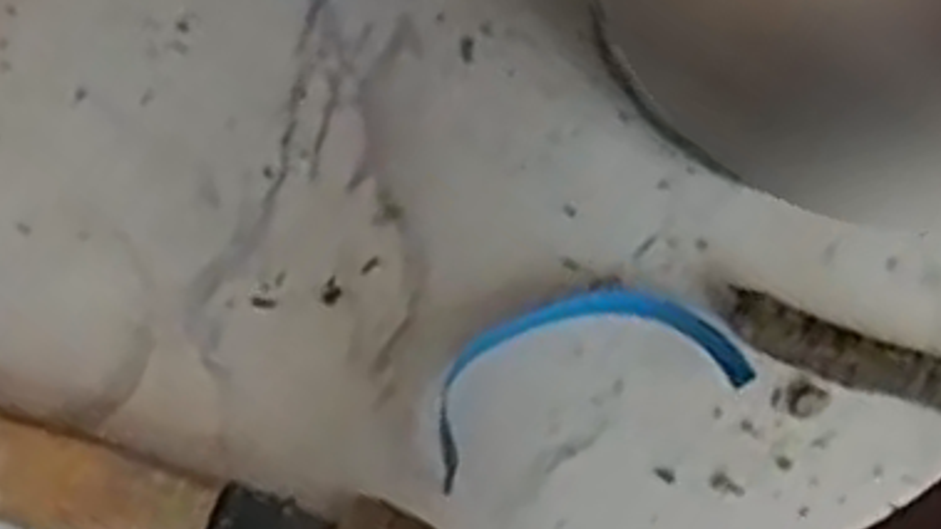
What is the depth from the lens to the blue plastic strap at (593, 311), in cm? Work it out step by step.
Opposite edges: (439, 459), (745, 350)
Actual span parallel to the image plane ~ 11.7 cm
Apparent span = sqrt((745 - 439)**2 + (459 - 350)**2) = 325 px
Focal length ~ 1480 px
Distance from the camera = focal length * actual span / apparent span = 1480 * 11.7 / 325 = 53.3 cm
